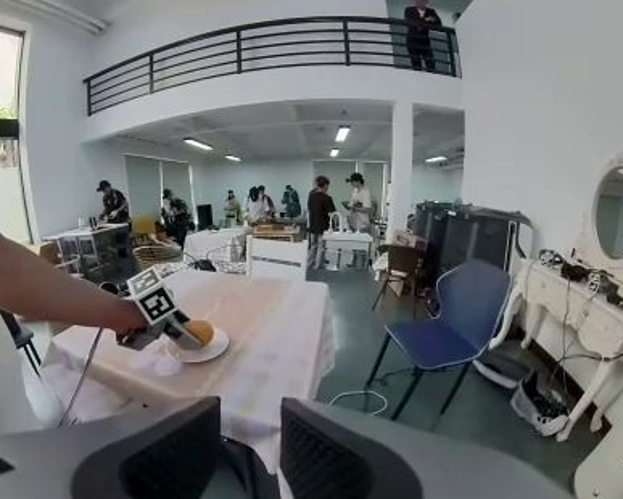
**Question:** Depth-wise, point 213,185 or point 100,169: which comes first? Reply in plain English.
**Answer:** Point 100,169 sits closer.

**Question:** Determine whether point 279,298 is positioned at a distance of less than 1.7 feet from the camera. True or false?
**Answer:** False.

**Question:** Does point 126,152 sit beyond the 6 feet mark from the camera? True or false?
**Answer:** True.

**Question:** Measured from the camera, is point 231,239 farther than point 343,280? True or false?
**Answer:** False.

**Question:** Point 311,156 to point 279,298, how far in feet? No need to be exact. Reply in plain English.
**Answer:** Somewhere around 18 feet.

**Question:** What's the camera depth reading for point 311,156 in feet? No need to be exact. Reply in plain English.
**Answer:** Approximately 19 feet.

